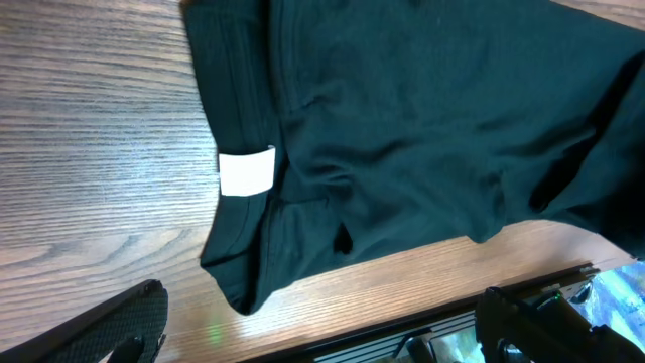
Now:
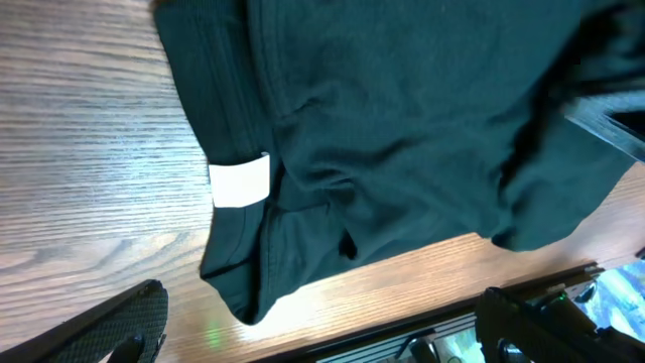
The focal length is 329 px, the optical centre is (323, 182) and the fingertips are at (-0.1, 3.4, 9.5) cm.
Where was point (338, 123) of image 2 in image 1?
[340, 121]
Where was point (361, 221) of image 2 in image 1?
[357, 217]
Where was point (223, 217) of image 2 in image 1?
[227, 206]
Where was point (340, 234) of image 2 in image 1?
[336, 229]
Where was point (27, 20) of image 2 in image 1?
[49, 36]
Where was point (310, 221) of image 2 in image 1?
[310, 213]
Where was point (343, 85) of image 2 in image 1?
[347, 85]
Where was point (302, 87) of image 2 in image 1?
[311, 84]
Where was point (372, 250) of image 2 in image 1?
[366, 246]
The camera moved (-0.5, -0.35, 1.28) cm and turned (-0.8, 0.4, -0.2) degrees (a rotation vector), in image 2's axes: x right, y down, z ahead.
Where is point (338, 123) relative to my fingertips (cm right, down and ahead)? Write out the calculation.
Match in image 1: (340, 121)
Lens distortion: small
Without the rotation = (340, 121) rotated by (0.8, -0.4, 0.2) degrees = (338, 116)
Shift in y = 116 - 123 = -7 px, too small to triangulate
Estimated depth ≈ 17.9 cm
Right of the camera = (x - centre x) · depth / focal length = (338 - 323) · 17.9 / 329 = 0.8 cm
Down from the camera = (y - centre y) · depth / focal length = (123 - 182) · 17.9 / 329 = -3.2 cm
Offset = (right, down, depth) - fingertips = (0.8, -3.2, 17.9) - (-0.1, 3.4, 9.5) = (0.9, -6.6, 8.4) cm
Would closing now pinch that exact spot? no
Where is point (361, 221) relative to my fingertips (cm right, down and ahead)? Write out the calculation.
Match in image 1: (357, 217)
Lens distortion: small
Without the rotation = (357, 217) rotated by (0.8, -0.4, 0.2) degrees = (355, 212)
Shift in y = 212 - 221 = -9 px, too small to triangulate
Estimated depth ≈ 21.3 cm
Right of the camera = (x - centre x) · depth / focal length = (361 - 323) · 21.3 / 329 = 2.5 cm
Down from the camera = (y - centre y) · depth / focal length = (221 - 182) · 21.3 / 329 = 2.5 cm
Offset = (right, down, depth) - fingertips = (2.5, 2.5, 21.3) - (-0.1, 3.4, 9.5) = (2.6, -0.9, 11.8) cm
Would closing now pinch that exact spot? no
